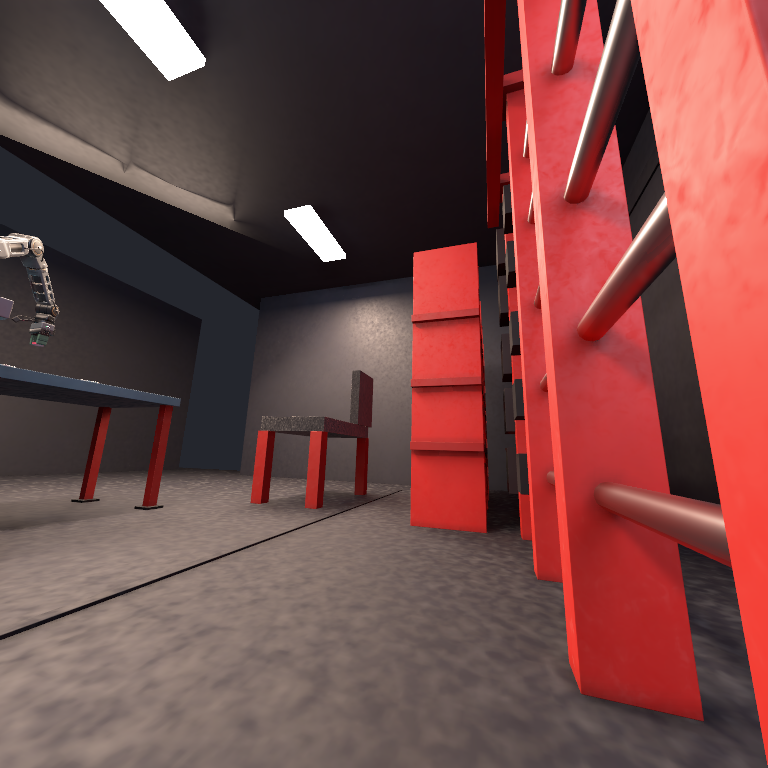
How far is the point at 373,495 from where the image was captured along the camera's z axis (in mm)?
3333

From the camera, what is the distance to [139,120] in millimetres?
2887

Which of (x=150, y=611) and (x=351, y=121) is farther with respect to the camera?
(x=351, y=121)

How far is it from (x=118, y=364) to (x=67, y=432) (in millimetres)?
1275

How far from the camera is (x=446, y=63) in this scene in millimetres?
2399

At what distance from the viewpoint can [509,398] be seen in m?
1.950

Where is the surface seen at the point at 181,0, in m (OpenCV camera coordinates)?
(-1.312, -2.484, 2.104)

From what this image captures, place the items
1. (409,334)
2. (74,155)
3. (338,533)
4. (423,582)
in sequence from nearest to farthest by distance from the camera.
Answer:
1. (423,582)
2. (338,533)
3. (74,155)
4. (409,334)

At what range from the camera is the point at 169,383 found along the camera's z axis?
638.1cm

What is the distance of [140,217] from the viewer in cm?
410.8

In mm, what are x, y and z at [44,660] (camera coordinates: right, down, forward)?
(-670, 546, 641)

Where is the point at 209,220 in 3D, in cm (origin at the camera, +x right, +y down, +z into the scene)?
(-221.6, -207.6, 412.4)

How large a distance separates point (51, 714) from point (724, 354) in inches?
38.04

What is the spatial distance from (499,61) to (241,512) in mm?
2860

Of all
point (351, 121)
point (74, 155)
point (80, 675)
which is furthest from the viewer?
point (74, 155)

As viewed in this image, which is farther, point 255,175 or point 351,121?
point 255,175

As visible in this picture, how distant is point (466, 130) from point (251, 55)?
70.30 inches

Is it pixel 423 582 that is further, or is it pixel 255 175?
pixel 255 175

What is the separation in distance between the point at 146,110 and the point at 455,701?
13.985ft

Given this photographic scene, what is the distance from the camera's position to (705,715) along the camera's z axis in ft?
1.813

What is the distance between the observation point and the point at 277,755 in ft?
1.497

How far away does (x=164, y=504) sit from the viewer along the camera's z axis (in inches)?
95.87

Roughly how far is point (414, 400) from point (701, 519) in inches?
70.84
